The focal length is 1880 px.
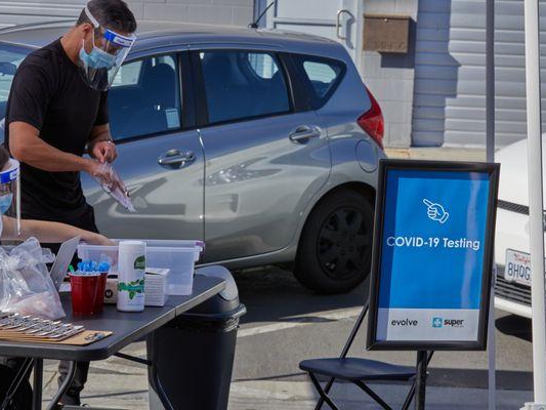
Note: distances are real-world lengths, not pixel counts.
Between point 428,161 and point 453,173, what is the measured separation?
0.38ft

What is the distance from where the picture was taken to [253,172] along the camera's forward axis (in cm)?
1105

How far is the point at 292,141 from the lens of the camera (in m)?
11.4

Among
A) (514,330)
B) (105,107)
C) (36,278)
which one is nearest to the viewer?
(36,278)

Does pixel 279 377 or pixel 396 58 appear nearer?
pixel 279 377

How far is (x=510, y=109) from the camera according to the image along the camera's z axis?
22.9m

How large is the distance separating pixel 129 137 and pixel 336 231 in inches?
82.5

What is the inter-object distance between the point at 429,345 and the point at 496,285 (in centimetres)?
401

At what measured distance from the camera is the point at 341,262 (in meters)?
12.0

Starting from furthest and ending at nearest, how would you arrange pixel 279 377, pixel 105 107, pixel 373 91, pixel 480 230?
1. pixel 373 91
2. pixel 279 377
3. pixel 105 107
4. pixel 480 230

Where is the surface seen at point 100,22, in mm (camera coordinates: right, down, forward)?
(-634, -674, 6921)

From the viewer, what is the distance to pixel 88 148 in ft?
25.6

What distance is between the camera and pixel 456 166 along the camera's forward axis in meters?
6.41

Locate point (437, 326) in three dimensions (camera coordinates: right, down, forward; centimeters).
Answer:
(57, 42, 647)

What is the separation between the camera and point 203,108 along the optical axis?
432 inches

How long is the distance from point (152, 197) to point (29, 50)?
1052mm

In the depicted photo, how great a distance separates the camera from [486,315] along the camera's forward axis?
6.52 m

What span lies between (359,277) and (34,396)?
20.7 ft

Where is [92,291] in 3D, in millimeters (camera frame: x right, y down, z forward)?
(-531, 255, 5526)

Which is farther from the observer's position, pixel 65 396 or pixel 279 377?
pixel 279 377

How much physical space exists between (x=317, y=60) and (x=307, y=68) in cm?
17

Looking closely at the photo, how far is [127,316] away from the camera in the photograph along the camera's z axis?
5567 mm

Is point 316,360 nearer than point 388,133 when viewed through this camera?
Yes
